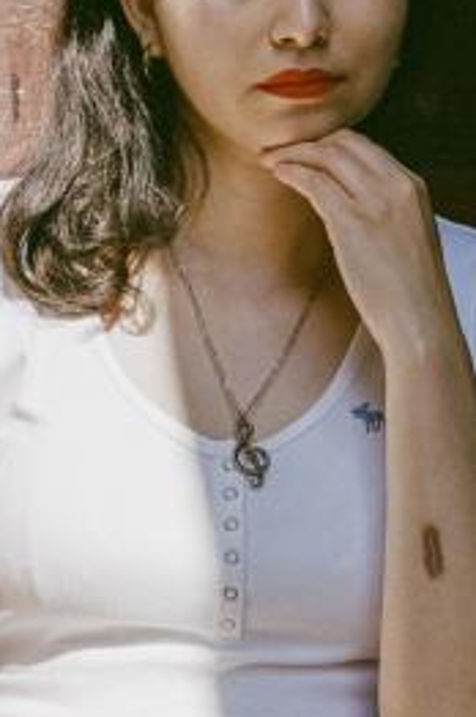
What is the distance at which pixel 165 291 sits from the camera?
2114 mm

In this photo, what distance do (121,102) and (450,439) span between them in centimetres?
51

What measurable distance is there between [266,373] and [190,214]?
19 cm

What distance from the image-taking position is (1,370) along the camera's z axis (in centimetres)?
201

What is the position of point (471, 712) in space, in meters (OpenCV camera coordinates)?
(0.20, 0.29, 1.93)

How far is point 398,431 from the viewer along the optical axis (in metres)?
1.94

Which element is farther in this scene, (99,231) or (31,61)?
(31,61)

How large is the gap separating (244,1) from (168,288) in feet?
0.91

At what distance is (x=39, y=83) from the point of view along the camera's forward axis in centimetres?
252

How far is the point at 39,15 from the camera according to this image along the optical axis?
98.7 inches

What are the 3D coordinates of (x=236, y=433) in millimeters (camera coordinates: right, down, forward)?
(-1, 66, 2013)

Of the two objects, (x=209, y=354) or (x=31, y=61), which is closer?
(x=209, y=354)

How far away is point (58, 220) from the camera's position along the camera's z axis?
6.89 feet

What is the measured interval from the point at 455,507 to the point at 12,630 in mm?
399

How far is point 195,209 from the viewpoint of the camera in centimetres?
217

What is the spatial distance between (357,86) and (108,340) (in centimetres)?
33

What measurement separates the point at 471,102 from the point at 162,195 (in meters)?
0.66

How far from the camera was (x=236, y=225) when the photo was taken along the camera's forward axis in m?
2.16

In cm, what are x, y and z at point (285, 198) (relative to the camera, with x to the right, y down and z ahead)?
(5, -15, 215)

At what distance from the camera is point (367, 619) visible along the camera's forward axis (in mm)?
1986
